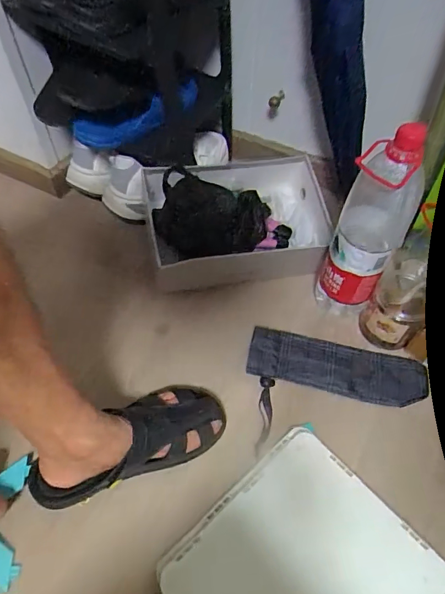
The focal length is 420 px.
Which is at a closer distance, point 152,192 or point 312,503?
point 312,503

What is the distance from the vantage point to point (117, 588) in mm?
478

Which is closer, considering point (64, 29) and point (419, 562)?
point (419, 562)

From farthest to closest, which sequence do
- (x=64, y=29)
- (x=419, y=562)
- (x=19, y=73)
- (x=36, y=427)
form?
(x=19, y=73) > (x=64, y=29) > (x=419, y=562) > (x=36, y=427)

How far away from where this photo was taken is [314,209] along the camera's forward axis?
726 mm

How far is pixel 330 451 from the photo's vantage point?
0.556 meters

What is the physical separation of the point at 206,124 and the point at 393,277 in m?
0.491

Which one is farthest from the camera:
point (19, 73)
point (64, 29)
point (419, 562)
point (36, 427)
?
point (19, 73)

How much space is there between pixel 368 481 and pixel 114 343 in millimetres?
404

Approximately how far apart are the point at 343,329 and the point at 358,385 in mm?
104

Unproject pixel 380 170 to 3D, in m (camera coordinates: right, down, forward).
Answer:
(0.179, -0.143, 0.481)

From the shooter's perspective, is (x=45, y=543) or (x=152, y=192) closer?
(x=45, y=543)

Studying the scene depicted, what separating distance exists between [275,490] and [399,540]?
152mm

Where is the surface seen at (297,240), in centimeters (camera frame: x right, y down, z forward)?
(13.1, -9.9, 74.0)

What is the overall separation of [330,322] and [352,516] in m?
0.281

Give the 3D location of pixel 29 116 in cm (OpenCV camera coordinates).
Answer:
(-32.9, -30.7, 72.1)

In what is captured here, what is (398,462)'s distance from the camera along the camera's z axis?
54.4 cm

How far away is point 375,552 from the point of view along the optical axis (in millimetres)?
495

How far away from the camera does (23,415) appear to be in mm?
411

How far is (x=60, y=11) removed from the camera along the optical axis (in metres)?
0.564

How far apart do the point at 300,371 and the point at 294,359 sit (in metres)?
0.019

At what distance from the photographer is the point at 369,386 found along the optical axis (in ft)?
1.980

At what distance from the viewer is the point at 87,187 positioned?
76.7 centimetres
